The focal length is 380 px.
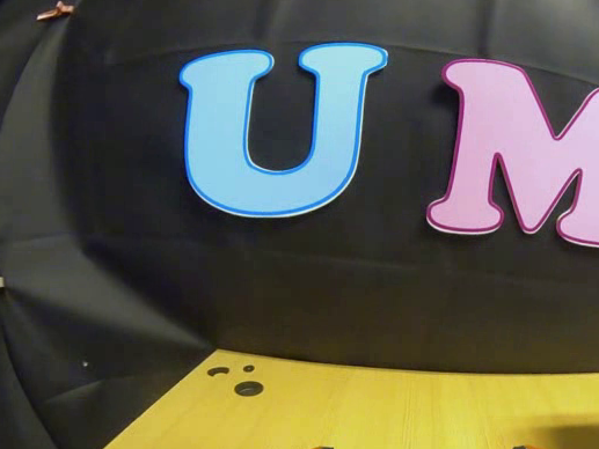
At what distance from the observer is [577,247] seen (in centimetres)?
45.7

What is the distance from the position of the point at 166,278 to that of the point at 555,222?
0.694 metres

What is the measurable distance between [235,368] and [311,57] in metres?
0.637

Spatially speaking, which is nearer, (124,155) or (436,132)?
(436,132)

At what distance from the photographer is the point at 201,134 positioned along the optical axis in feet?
1.991

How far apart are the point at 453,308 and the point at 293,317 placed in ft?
0.920

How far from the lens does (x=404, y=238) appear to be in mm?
551

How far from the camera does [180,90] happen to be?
24.10 inches

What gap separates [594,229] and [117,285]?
0.884 metres

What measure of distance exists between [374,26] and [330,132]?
0.711 feet

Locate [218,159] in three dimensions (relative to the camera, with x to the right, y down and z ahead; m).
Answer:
(-0.139, -0.124, 0.604)

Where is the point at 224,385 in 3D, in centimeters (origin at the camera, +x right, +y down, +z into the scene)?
(-15.5, 31.5, 60.8)

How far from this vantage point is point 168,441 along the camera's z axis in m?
0.443

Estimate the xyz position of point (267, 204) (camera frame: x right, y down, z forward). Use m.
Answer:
(-0.053, -0.037, 0.592)

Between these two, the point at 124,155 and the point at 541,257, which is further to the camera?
the point at 124,155

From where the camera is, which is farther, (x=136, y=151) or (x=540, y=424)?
(x=136, y=151)

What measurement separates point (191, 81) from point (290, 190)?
0.988 ft

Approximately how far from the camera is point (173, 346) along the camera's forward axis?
2.349 ft

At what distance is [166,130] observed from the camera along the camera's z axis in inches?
24.68

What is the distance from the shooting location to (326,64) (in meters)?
0.542

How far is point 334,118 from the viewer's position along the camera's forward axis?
55.0 cm
